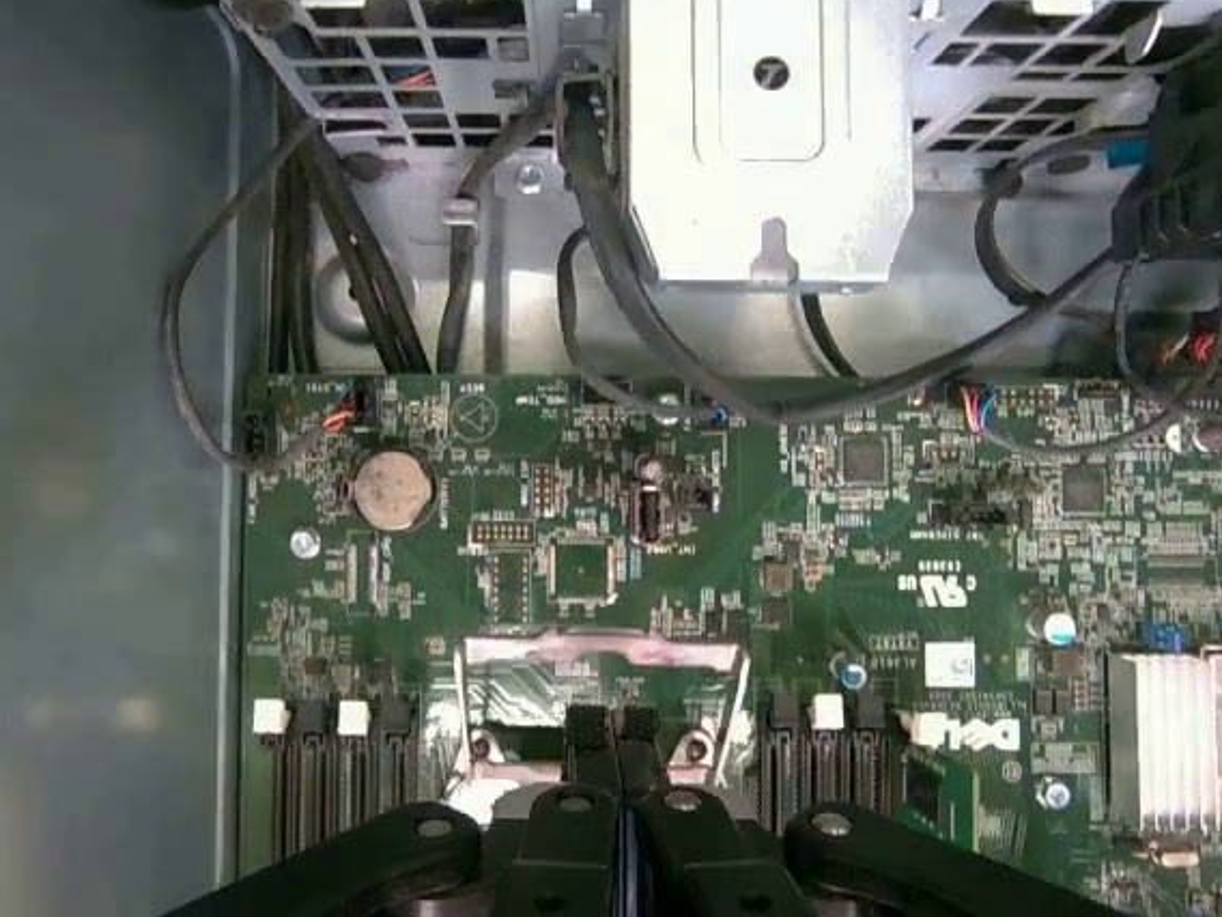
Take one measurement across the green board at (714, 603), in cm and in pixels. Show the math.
True span ≈ 22.8 cm
Edge pixels: (246, 529), (1104, 665)
Apparent span = √((1104 − 246)² + (665 − 529)²) = 869 px
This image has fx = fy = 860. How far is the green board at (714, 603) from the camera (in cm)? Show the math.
Distance from the camera = focal length × true span / apparent span = 860 × 22.8 / 869 = 22.6 cm
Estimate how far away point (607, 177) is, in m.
0.157
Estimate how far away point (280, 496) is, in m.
0.224
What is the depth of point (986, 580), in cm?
22.2
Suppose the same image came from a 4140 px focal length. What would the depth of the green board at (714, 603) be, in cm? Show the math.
Distance from the camera = focal length × true span / apparent span = 4140 × 22.8 / 869 = 108.6 cm
